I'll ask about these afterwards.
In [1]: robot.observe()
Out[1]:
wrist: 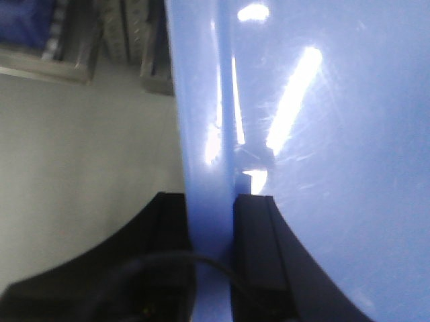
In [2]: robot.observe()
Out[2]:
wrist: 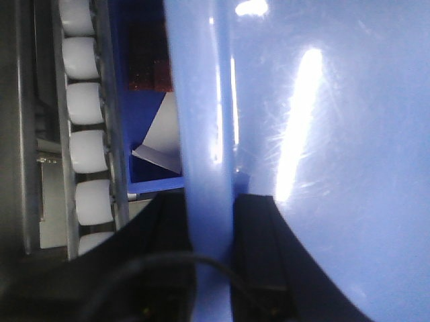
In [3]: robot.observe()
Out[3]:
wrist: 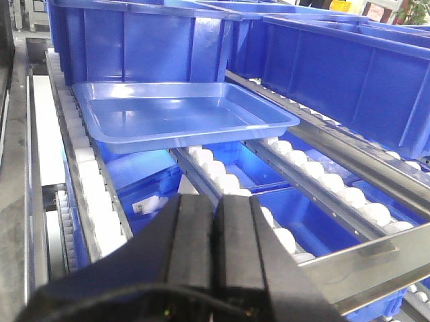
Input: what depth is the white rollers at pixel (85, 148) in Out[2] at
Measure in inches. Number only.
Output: 9.6
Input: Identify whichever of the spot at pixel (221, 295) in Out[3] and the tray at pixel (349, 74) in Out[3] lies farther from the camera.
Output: tray at pixel (349, 74) in Out[3]
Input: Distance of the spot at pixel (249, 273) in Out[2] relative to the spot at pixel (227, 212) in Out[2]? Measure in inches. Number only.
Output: 0.9
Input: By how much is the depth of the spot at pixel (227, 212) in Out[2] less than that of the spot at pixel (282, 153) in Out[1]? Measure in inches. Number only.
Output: 2.4
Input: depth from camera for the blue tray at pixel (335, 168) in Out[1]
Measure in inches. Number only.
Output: 6.4
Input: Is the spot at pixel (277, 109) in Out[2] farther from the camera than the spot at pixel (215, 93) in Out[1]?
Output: Yes
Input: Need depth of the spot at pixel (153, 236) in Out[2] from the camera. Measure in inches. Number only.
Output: 3.3
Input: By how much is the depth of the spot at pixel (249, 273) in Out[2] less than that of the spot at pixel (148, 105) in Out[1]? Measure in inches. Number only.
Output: 41.7
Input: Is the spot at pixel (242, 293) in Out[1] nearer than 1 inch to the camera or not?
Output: No
